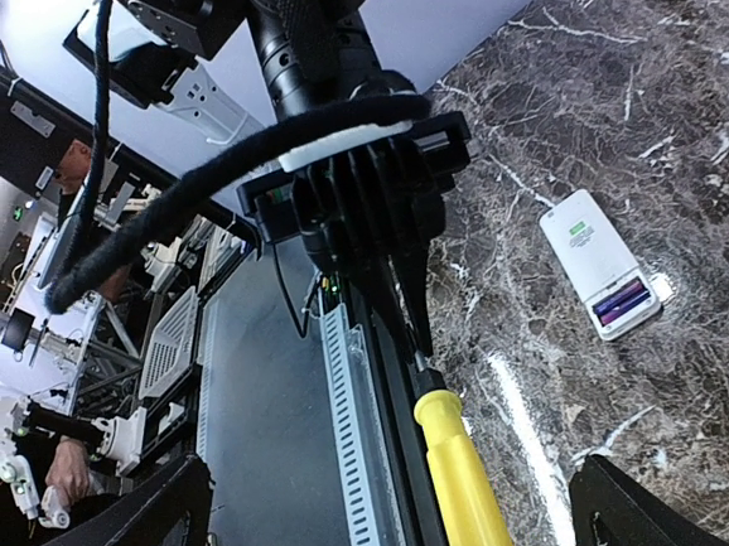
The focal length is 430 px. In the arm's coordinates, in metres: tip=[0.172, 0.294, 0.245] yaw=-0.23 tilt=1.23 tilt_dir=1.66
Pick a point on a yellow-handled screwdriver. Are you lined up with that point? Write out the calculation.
Yellow-handled screwdriver: pixel (467, 501)
Going straight down, the gripper lands at: (472, 495)
Error right in the image ~ -0.002 m
Error up in the image ~ -0.001 m
Image right, in the arm's axes = (cos(yaw), sin(yaw)) = (cos(-0.23), sin(-0.23)) = (0.974, -0.228)
Image up, in the arm's axes = (-sin(yaw), cos(yaw)) = (0.228, 0.974)
Move = error right * image right + error up * image up = -0.002 * (0.974, -0.228) + (-0.001) * (0.228, 0.974) = (-0.002, -0.001) m
New position = tip + move = (0.172, 0.294) + (-0.002, -0.001) = (0.170, 0.293) m
Distance to move = sqrt((-0.002)**2 + (-0.001)**2) = 0.002 m
Lined up (within 0.02 m)? 0.002 < 0.02, so yes
